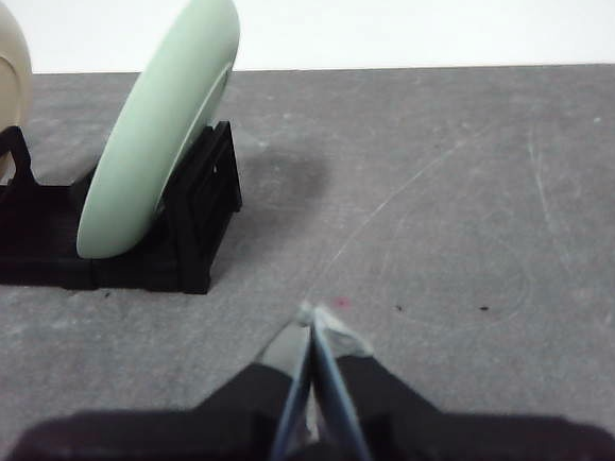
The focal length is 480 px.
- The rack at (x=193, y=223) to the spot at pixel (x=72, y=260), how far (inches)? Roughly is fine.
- about 4 inches
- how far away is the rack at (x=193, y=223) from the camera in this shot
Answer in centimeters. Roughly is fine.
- about 30 centimeters
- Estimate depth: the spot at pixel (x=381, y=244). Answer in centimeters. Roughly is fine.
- about 36 centimeters
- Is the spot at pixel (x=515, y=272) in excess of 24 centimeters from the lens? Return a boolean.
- true
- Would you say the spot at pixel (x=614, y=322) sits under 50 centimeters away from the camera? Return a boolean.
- true
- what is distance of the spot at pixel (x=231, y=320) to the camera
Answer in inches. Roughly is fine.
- about 12 inches
